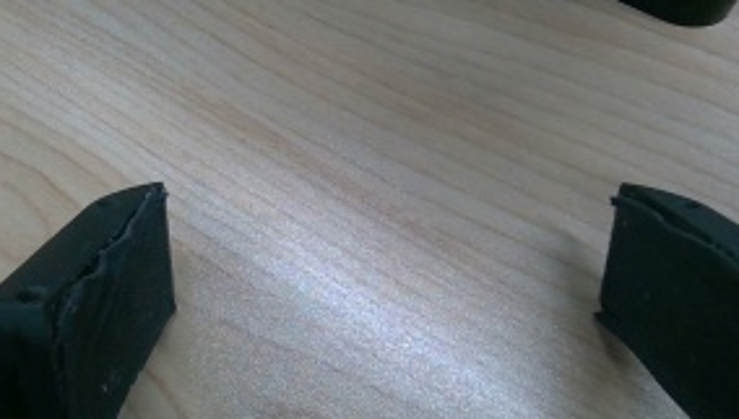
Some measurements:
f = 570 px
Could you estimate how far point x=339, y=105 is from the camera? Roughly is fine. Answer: 12 centimeters
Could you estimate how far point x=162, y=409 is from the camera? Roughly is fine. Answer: 9 centimeters
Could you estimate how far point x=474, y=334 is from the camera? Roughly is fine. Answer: 10 centimeters
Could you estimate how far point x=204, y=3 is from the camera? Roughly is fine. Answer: 13 centimeters
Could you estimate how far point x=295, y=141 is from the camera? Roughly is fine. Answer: 12 centimeters
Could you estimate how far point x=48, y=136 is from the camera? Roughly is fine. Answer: 12 centimeters
